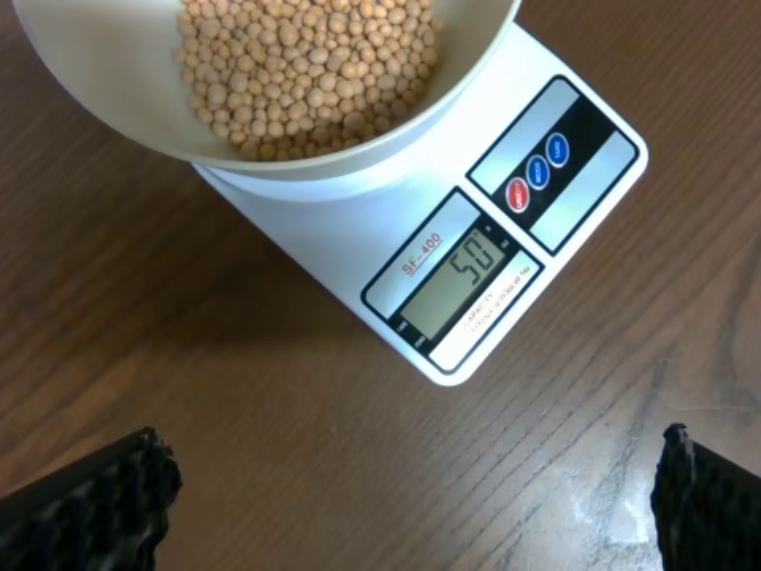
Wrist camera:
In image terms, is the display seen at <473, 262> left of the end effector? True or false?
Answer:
false
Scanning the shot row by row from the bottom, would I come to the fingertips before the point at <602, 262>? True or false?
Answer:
true
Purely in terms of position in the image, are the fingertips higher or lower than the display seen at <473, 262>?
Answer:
lower
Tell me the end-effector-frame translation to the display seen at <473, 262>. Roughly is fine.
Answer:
right 2 centimeters; down 2 centimeters; forward 15 centimeters
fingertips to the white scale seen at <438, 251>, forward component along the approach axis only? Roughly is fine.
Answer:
15 centimeters
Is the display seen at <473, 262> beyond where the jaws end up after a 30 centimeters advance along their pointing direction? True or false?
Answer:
false
